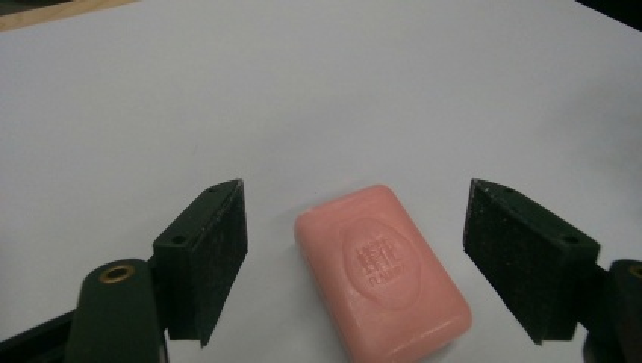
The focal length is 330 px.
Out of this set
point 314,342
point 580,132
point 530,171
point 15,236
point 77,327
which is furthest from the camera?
point 580,132

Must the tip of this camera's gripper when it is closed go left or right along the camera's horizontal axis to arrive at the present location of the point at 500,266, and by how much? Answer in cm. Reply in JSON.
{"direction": "right", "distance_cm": 3.7}

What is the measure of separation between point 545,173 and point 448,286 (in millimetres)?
127

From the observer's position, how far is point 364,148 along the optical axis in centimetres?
21.4

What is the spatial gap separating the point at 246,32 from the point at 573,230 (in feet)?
0.921

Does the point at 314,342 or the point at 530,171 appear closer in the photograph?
the point at 314,342

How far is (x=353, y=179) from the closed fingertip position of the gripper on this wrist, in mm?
87

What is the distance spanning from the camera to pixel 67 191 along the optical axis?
0.185m

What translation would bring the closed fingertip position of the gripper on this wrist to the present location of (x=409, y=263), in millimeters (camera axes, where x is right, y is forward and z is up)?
(28, 28, -28)

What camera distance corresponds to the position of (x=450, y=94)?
250 mm

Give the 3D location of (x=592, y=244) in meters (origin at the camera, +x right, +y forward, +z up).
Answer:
(0.054, 0.065, -0.013)

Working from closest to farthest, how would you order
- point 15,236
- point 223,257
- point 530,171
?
1. point 223,257
2. point 15,236
3. point 530,171

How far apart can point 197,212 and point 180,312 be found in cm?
2.3

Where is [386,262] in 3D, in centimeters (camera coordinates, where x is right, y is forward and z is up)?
(2.8, 14.1, -3.5)

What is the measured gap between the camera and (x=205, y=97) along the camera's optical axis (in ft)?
0.767

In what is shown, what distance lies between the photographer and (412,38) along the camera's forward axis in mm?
290

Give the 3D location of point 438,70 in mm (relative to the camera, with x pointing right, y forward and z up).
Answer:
(95, 266, 91)

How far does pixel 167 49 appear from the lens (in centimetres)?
26.4

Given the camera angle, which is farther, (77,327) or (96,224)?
(96,224)

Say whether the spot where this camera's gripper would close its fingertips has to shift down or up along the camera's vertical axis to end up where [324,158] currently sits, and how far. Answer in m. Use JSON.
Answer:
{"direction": "up", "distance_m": 0.022}

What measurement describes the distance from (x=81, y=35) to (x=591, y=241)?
35.0 centimetres

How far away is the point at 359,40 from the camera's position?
0.933 feet

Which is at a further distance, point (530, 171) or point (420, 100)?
point (420, 100)

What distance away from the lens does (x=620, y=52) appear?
294 millimetres

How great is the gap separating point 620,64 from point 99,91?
1.382 feet

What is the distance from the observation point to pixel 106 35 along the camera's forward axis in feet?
0.887

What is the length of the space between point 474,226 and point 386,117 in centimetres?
14.8
